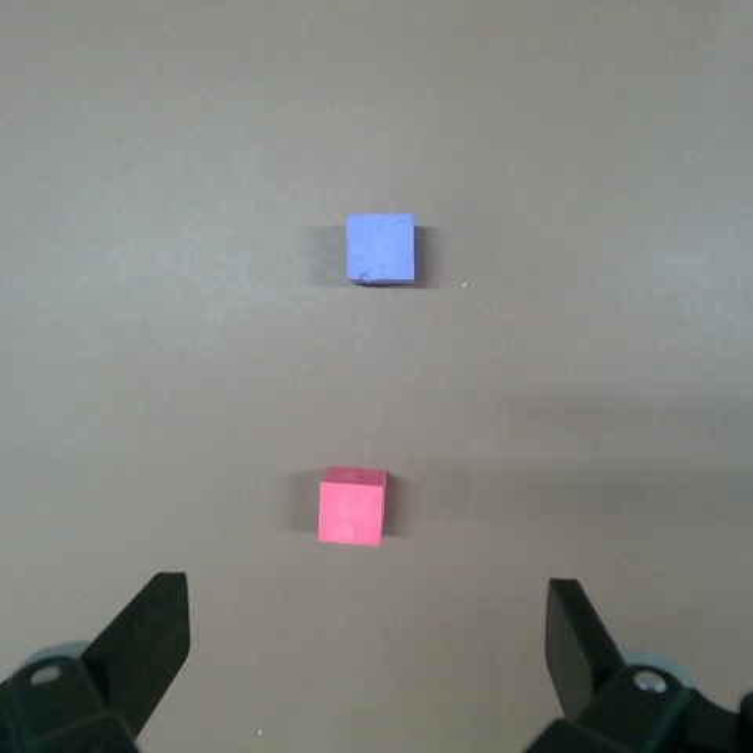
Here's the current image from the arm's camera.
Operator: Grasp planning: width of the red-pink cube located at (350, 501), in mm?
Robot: approximately 60 millimetres
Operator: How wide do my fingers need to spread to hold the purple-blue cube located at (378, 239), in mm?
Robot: approximately 61 millimetres
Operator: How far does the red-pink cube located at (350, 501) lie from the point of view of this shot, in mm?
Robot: approximately 577 millimetres
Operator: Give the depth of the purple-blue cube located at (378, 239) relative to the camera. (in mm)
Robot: approximately 551 millimetres
